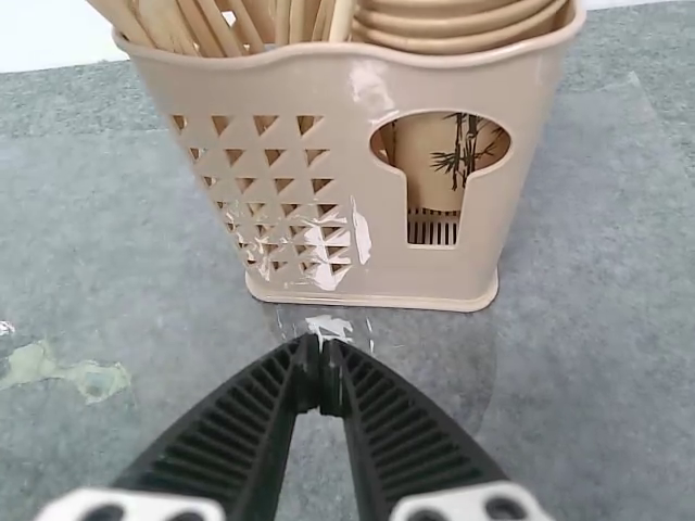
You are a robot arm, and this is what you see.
<question>Quick one: the surface at (8, 293) or the surface at (417, 221), which is farther out from the camera?
[A] the surface at (417, 221)
[B] the surface at (8, 293)</question>
<answer>B</answer>
<question>Tell me how far into the scene the basket near (369, 185) sits, measured from the camera.
[A] 35.5 cm
[B] 18.6 cm</question>
<answer>B</answer>
<question>How far is the surface at (516, 130) from where the picture was taken?
[A] 10.3 cm
[B] 37.3 cm
[C] 15.8 cm
[D] 24.3 cm</question>
<answer>C</answer>
